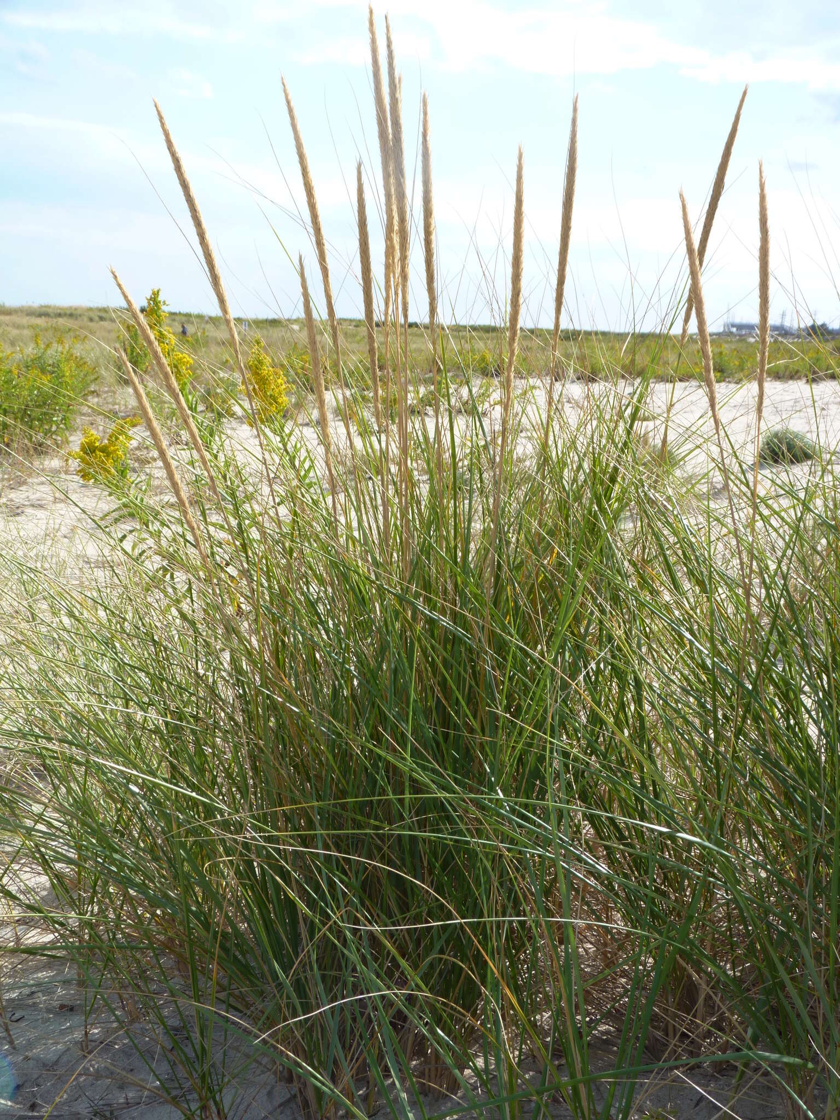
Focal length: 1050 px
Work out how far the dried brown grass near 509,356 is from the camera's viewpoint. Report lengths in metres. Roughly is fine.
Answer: 1.01 m from the camera.
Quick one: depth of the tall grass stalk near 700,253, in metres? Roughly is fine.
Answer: About 1.14 m from the camera.
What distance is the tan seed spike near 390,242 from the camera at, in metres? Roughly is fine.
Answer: About 1.00 m from the camera.
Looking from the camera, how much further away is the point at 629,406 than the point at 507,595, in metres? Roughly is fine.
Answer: Estimated 0.18 m.
